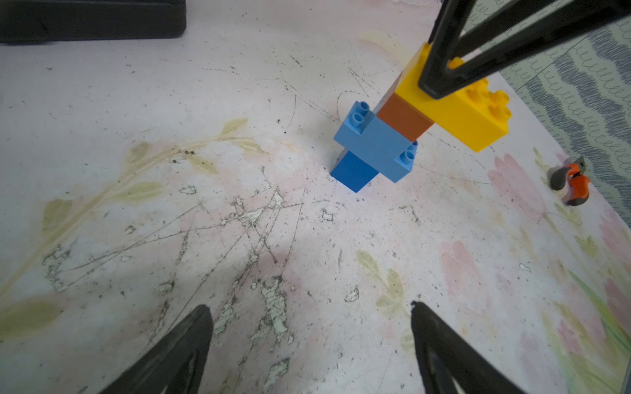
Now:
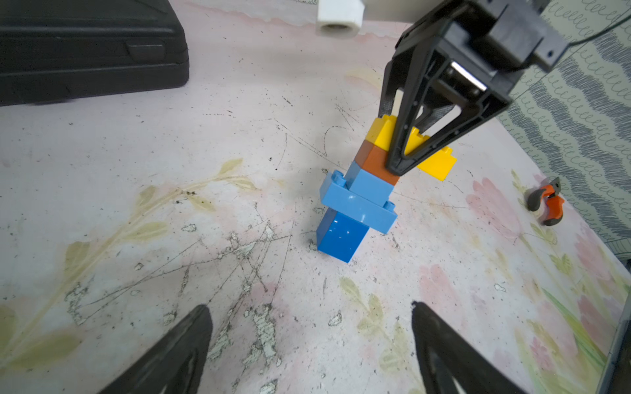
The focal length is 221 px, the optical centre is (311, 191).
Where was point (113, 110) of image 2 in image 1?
[99, 57]
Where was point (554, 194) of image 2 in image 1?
[579, 173]
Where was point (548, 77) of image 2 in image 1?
[576, 49]
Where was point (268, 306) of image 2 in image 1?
[278, 279]
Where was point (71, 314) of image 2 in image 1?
[50, 280]
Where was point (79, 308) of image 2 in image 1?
[60, 273]
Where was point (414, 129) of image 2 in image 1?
moved
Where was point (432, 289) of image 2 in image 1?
[455, 267]
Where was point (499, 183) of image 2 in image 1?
[521, 160]
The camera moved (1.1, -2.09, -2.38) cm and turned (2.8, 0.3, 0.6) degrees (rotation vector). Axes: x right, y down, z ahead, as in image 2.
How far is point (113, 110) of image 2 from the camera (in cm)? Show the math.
Match in image 1: (99, 57)
Lens distortion: small, but non-square pixels can throw off triangulation
Estimated depth ≈ 21.0 cm
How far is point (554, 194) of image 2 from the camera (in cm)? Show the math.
Match in image 1: (579, 173)
Lens distortion: small
With the camera's turn undone = (579, 173) rotated by (-2.8, -0.3, -0.6) degrees = (575, 181)
Shift in x = 575 - 554 = 21 px
Pixels from centre = 575 - 311 = 264 px
Depth = (focal length · move right - pixels from centre · move ahead) / shift = (221 · 1.1 - 264 · (-2.38)) / 21 = (243.1 - (-628.32)) / 21 = 871.42 / 21 = 41.5 cm
